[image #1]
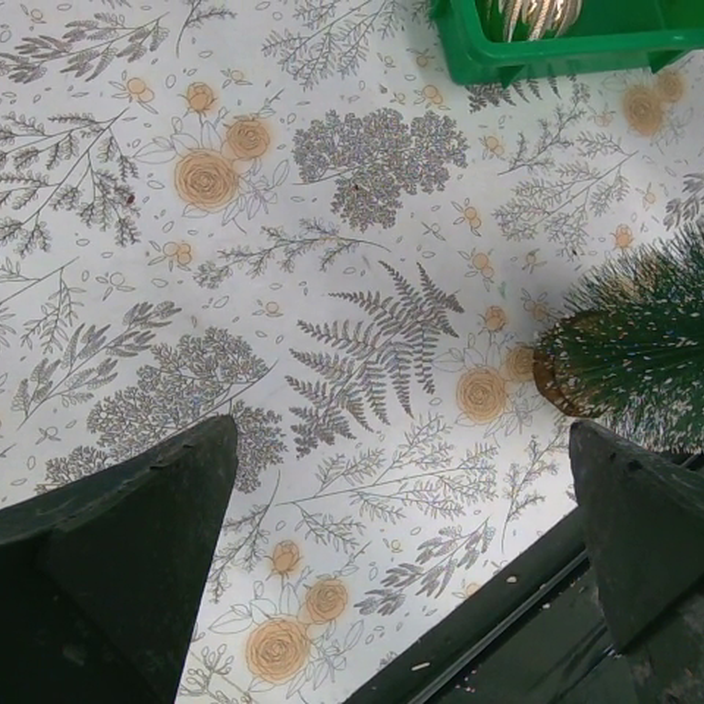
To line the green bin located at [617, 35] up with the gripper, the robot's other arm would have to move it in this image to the left.
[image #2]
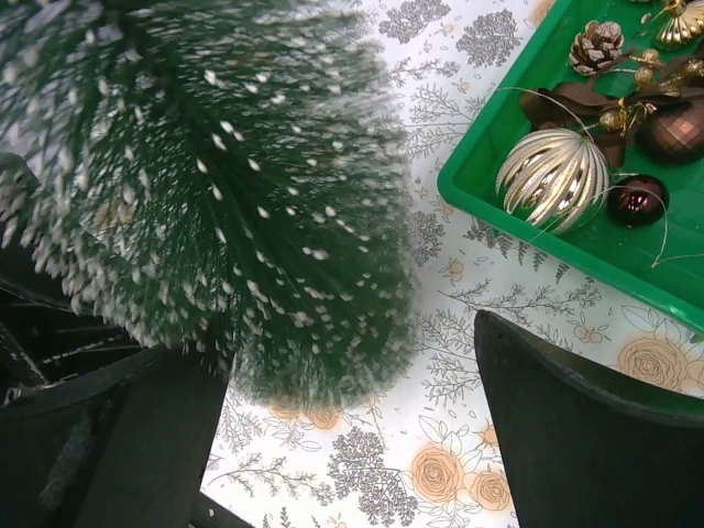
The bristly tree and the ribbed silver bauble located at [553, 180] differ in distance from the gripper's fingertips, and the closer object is the bristly tree.
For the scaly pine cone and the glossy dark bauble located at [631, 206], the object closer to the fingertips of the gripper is the glossy dark bauble.
